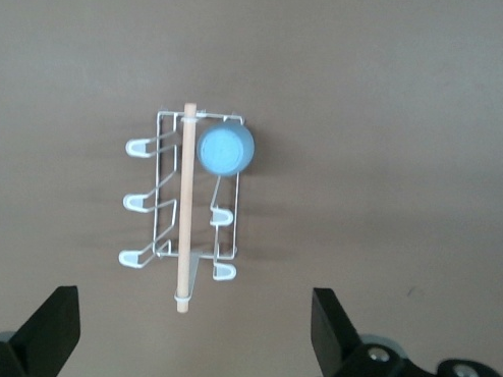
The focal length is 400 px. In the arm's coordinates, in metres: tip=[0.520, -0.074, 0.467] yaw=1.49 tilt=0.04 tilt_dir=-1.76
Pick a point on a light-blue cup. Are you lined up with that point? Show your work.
Light-blue cup: at (227, 147)
Where the gripper would land: (224, 176)
Error right in the image ≈ 0.009 m
Error up in the image ≈ 0.054 m
Image right, in the arm's axes = (cos(yaw), sin(yaw)) = (cos(1.49), sin(1.49)) = (0.081, 0.997)
Image up, in the arm's axes = (-sin(yaw), cos(yaw)) = (-0.997, 0.081)
Move = error right × image right + error up × image up = 0.009 × (0.081, 0.997) + 0.054 × (-0.997, 0.081) = (-0.053, 0.013) m
New position = tip + move = (0.520, -0.074) + (-0.053, 0.013) = (0.467, -0.061) m
Length of the move = √((-0.053)² + 0.013²) = 0.055 m
Lined up (within 0.02 m)? 0.055 ≥ 0.02, so no
